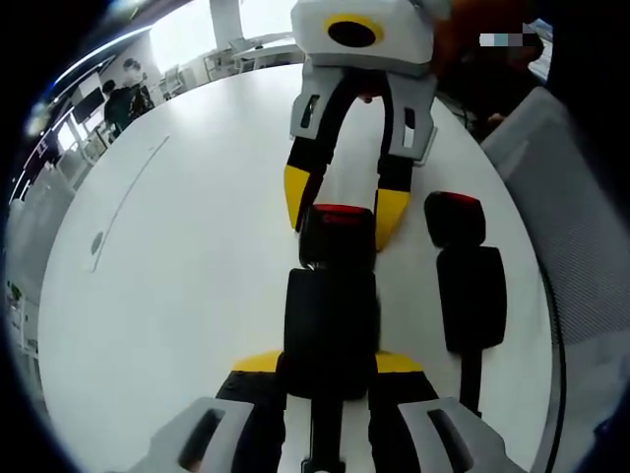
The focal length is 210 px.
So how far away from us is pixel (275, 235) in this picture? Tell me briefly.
The photo places pixel (275, 235) at a depth of 0.17m.
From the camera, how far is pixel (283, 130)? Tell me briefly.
The range from the camera to pixel (283, 130) is 0.24m.
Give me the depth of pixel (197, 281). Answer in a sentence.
Relative to the camera, pixel (197, 281) sits at a depth of 0.15m.
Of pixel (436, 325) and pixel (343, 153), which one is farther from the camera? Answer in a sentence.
As for pixel (343, 153) and pixel (436, 325), the farther away is pixel (343, 153).
